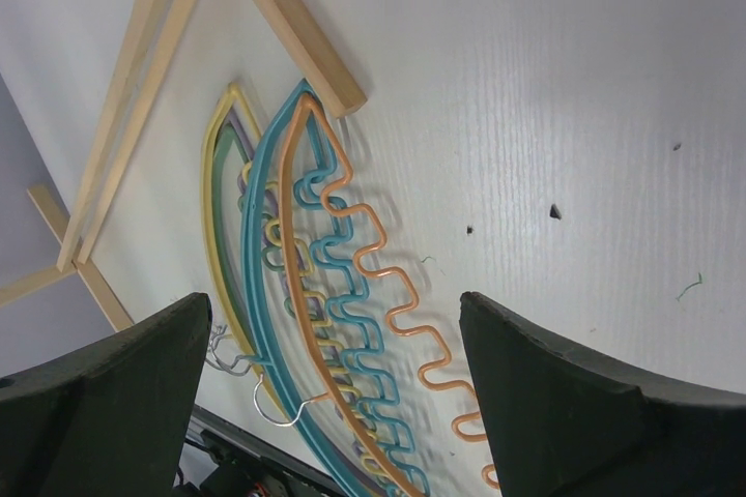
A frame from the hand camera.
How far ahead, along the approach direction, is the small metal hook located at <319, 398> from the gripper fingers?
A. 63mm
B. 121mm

A. 63mm

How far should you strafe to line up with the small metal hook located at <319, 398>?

left: 14mm

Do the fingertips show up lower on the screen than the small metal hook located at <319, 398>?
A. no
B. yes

A. no

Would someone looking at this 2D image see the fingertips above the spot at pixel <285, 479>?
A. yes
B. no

A. yes

